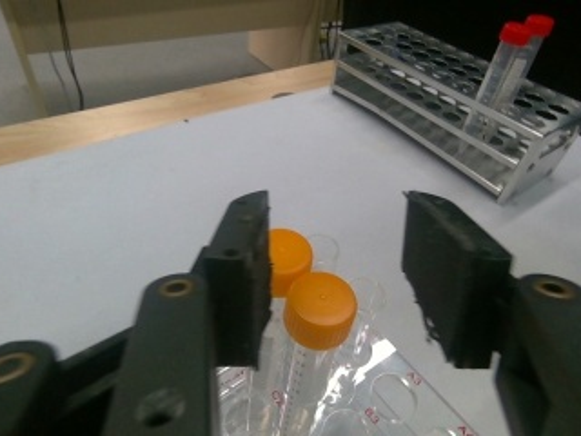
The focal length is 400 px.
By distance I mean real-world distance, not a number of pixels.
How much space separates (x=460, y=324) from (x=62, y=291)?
24.4cm

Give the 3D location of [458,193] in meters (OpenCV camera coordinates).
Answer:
(0.155, -0.023, 0.361)

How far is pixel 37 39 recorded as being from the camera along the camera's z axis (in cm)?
125.4

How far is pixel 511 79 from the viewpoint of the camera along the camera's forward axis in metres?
0.332

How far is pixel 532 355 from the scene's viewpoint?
6.1 centimetres

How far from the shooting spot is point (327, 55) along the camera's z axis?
188.1 cm

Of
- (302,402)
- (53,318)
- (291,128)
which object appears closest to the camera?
(302,402)

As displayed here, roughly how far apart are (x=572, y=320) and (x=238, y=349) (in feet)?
0.197

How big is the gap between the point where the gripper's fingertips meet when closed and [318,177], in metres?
0.250

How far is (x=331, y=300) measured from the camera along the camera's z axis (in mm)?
113

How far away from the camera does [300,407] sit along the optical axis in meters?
0.141

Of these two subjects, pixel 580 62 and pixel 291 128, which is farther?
pixel 580 62

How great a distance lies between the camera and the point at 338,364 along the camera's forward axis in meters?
0.154

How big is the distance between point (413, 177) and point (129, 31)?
4.493 feet

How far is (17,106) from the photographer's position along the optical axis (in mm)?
1671

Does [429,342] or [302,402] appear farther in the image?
[429,342]

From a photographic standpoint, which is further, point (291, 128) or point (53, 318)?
point (291, 128)

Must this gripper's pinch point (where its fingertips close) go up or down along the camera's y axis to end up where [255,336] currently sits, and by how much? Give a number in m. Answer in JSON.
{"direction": "down", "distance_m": 0.023}

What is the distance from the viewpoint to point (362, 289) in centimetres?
26.8

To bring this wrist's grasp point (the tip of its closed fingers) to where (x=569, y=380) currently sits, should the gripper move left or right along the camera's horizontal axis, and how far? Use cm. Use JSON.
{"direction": "right", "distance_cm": 2.3}

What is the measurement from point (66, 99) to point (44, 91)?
7.5cm

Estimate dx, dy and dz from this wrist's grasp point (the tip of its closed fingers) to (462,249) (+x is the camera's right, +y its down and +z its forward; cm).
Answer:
(2.2, 0.4, -3.5)

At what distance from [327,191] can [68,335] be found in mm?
218

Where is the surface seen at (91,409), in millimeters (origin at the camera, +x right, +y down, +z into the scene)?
(-32, 31, 63)

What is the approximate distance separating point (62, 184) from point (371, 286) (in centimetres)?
25.4

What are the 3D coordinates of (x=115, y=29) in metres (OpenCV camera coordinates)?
(-0.602, -0.646, 1.358)

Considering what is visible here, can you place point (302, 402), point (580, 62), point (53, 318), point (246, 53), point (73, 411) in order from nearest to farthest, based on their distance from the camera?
point (73, 411), point (302, 402), point (53, 318), point (580, 62), point (246, 53)
